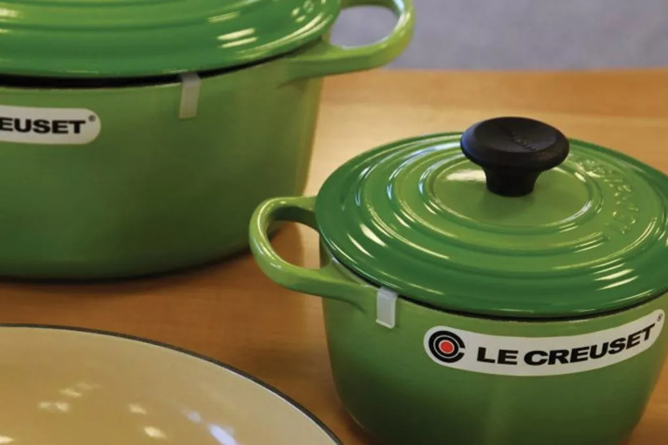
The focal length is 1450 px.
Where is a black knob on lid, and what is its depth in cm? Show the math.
Pixel: (514, 152)
Opposite edges: (462, 150), (567, 154)
Size in the image = √((567 - 462)² + (154 - 150)²) = 105 px
Actual size ≈ 4.6 cm
Distance from the camera = focal length × actual size / size in the image = 1450 × 4.6 / 105 = 63.5 cm
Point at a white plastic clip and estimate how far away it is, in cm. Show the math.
Pixel: (189, 94)
Opposite edges: (187, 118), (192, 73)
Size in the image = √((192 - 187)² + (118 - 73)²) = 45 px
Actual size ≈ 2.3 cm
Distance from the camera = focal length × actual size / size in the image = 1450 × 2.3 / 45 = 74.1 cm
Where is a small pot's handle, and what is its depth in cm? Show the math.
Pixel: (291, 272)
Opposite edges: (256, 209), (363, 310)
Size in the image = √((363 - 256)² + (310 - 209)²) = 147 px
Actual size ≈ 6.5 cm
Distance from the camera = focal length × actual size / size in the image = 1450 × 6.5 / 147 = 64.1 cm
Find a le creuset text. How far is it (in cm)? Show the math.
Pixel: (566, 352)
Opposite edges: (478, 360), (648, 339)
Size in the image = √((648 - 478)² + (360 - 339)²) = 171 px
Actual size ≈ 7.1 cm
Distance from the camera = focal length × actual size / size in the image = 1450 × 7.1 / 171 = 60.2 cm
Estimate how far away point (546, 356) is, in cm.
59.9
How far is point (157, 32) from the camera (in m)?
0.710
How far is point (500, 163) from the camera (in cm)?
62.4
